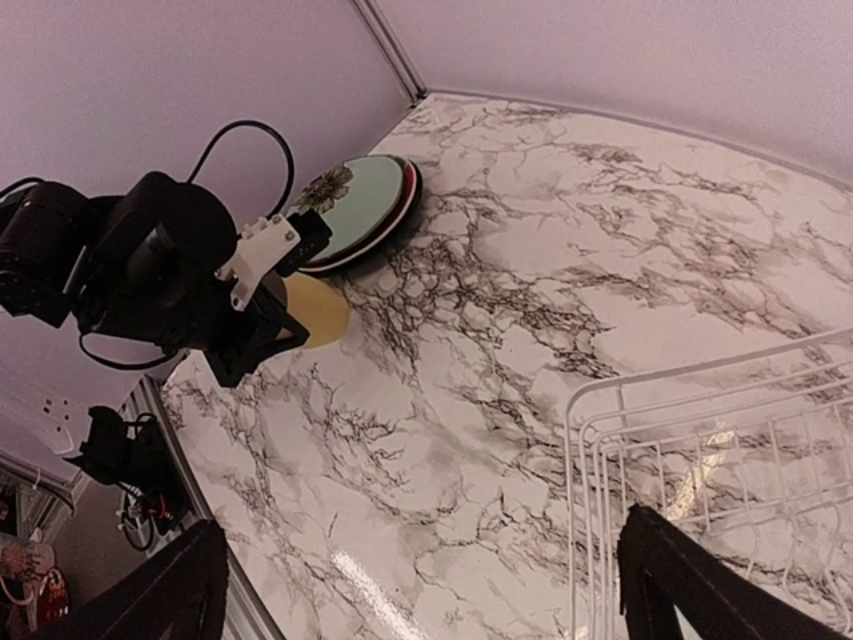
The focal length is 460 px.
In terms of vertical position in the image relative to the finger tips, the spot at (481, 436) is further up.
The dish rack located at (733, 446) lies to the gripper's right.
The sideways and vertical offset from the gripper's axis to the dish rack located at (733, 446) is 24.4 cm right and 12.7 cm down.
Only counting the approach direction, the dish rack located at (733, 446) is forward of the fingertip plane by 15.0 cm.
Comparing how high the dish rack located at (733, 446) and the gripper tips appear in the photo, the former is higher.
